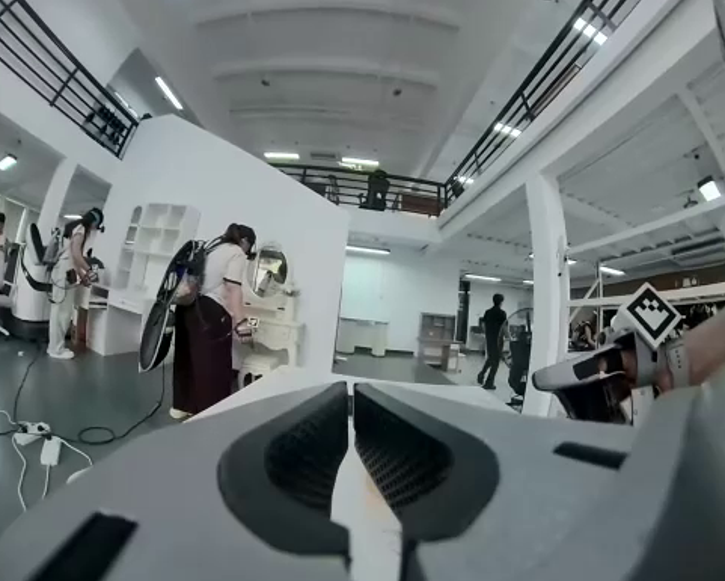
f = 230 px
Q: Compute the depth of pixel (315, 242) in camera coordinates. Report lengths in cm. Just the number.
A: 241
Q: Compute the depth of pixel (383, 373) in camera coordinates. Report lengths in cm. Just the number.
A: 338
Q: Compute the depth of pixel (437, 196) in camera coordinates. Report lengths in cm. Just the number.
A: 420
Q: Compute the depth of pixel (389, 103) in camera coordinates. Report lengths in cm. Just the number.
A: 456
